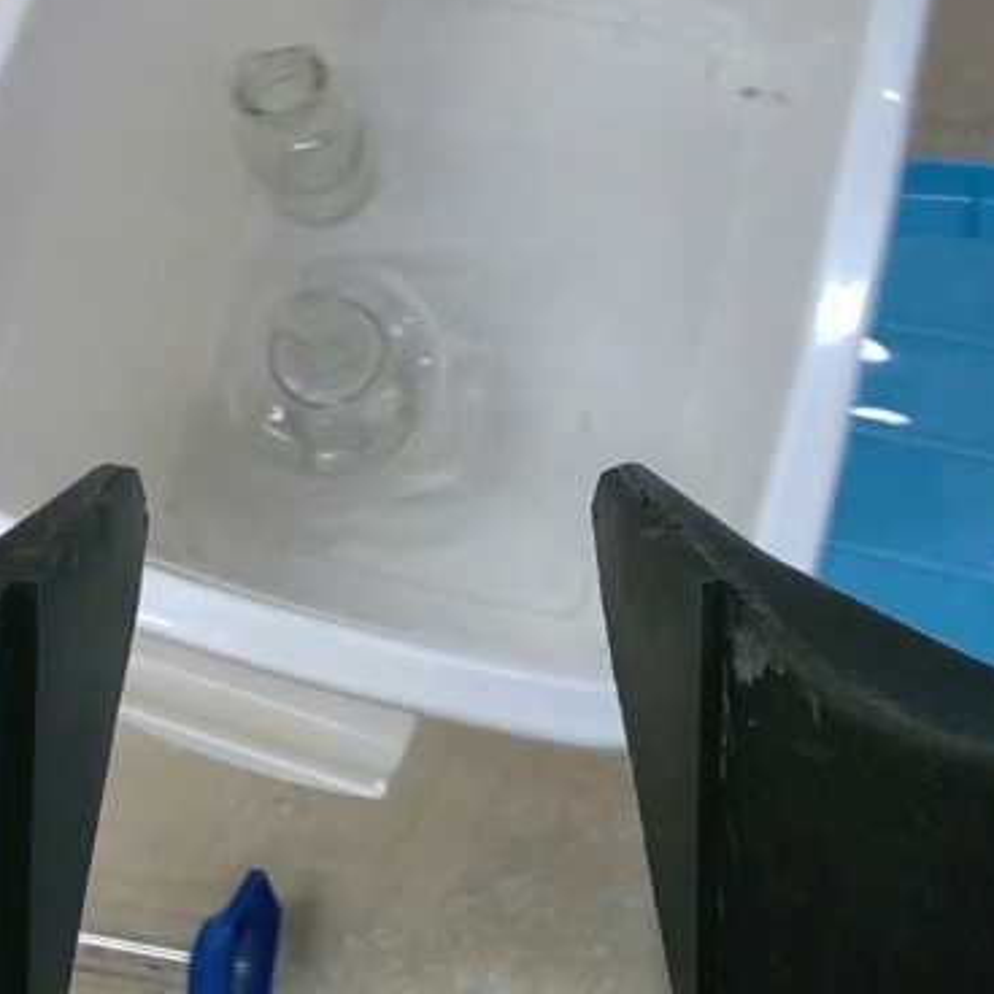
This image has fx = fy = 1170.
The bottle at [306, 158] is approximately 0.045 meters in width.
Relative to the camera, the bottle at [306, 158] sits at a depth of 0.424 meters.
